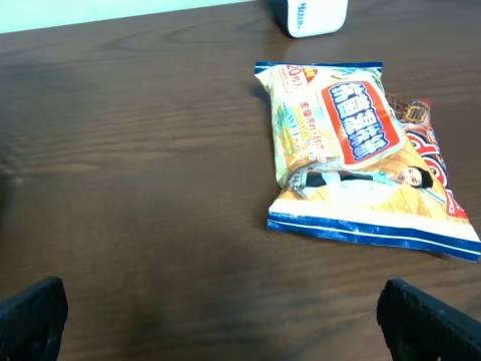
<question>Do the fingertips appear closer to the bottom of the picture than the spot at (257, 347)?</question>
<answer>No.</answer>
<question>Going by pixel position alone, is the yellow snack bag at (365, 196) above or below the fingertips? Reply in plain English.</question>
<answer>The yellow snack bag at (365, 196) appears above the fingertips in the image.</answer>
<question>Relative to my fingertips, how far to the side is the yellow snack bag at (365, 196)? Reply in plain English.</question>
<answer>The left/right gap between the gripper fingers and the yellow snack bag at (365, 196) measures 9.4 centimeters to the right.</answer>
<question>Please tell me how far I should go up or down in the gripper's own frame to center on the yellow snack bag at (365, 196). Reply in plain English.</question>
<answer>The TCP, moving up or down in the tool frame to center on the yellow snack bag at (365, 196), needs to go 2.9 centimeters down.</answer>
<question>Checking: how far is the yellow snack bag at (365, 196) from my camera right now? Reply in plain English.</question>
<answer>Measured from the camera, the yellow snack bag at (365, 196) is 20.9 centimeters away.</answer>
